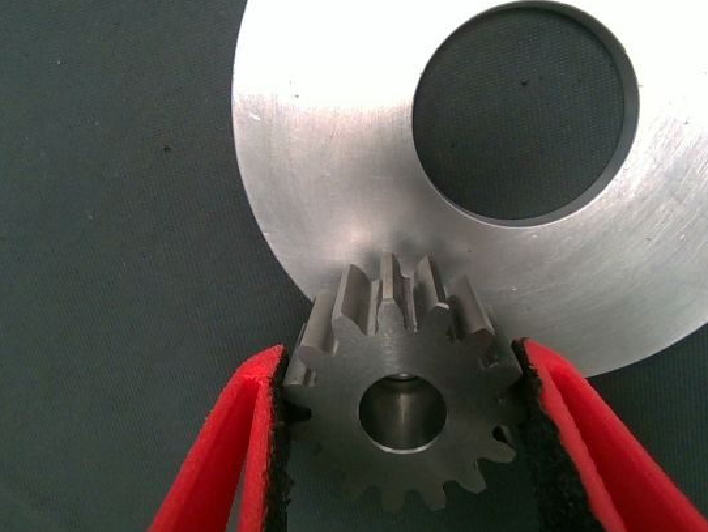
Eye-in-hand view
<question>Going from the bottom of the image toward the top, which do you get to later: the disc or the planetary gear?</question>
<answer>the disc</answer>
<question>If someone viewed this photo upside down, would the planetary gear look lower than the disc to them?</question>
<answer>no</answer>
